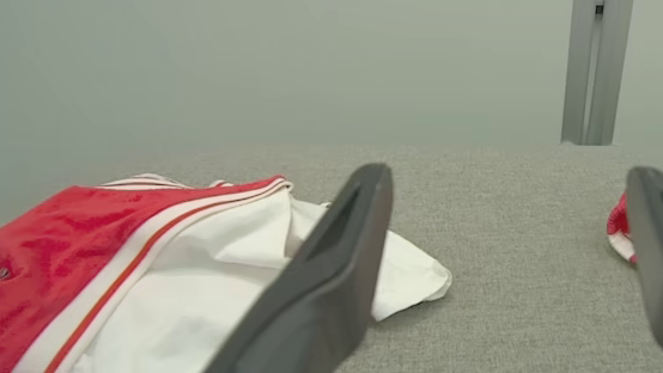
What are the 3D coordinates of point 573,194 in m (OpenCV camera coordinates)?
(0.177, 0.007, 0.407)

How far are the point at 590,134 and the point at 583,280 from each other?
1.760 ft

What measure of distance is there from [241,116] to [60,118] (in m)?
0.249

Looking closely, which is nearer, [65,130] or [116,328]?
[116,328]

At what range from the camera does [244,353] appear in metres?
0.072

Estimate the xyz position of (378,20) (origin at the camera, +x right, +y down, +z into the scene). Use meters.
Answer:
(0.062, -0.219, 0.774)

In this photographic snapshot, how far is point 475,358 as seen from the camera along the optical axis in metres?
0.284

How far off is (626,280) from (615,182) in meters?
0.134

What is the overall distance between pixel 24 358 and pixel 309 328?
0.239 m

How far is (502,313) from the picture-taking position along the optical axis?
12.04 inches

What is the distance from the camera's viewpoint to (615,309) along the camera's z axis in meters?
0.295

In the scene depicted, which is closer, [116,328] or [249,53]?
[116,328]

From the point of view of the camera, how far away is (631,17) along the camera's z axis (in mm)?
699

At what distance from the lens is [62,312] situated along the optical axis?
29.7 cm

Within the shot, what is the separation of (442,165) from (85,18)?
0.584m

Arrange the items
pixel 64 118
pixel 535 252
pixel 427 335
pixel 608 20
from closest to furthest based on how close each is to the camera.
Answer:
1. pixel 427 335
2. pixel 535 252
3. pixel 608 20
4. pixel 64 118

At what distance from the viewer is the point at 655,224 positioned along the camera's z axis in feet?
0.267

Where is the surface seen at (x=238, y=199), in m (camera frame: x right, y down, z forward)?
(-0.046, 0.006, 0.332)

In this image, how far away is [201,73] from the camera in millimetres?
854

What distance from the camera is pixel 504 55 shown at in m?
0.763

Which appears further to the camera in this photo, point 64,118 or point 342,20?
point 64,118

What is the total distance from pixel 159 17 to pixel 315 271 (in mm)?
809

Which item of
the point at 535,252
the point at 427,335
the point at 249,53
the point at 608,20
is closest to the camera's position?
the point at 427,335
